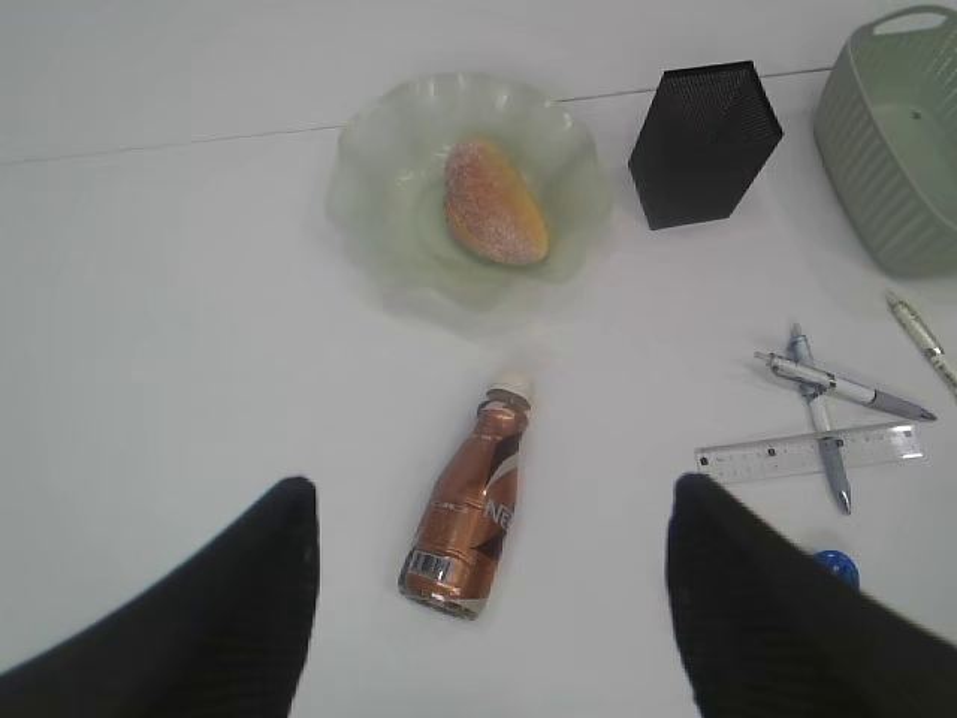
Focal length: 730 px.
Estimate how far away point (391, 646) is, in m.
0.485
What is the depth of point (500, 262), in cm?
58.7
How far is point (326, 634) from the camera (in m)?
0.485
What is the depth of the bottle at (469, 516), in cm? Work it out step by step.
Real span ≈ 16.3 cm
Edge pixels: (435, 608), (522, 377)
Span in the image = √((522 - 435)² + (608 - 377)²) = 247 px
Depth = focal length × real span / span in the image = 730 × 16.3 / 247 = 48.2 cm
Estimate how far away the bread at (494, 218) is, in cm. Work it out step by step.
Real span ≈ 10.6 cm
Edge pixels: (453, 150), (523, 265)
Span in the image = √((523 - 453)² + (265 - 150)²) = 135 px
Depth = focal length × real span / span in the image = 730 × 10.6 / 135 = 57.3 cm
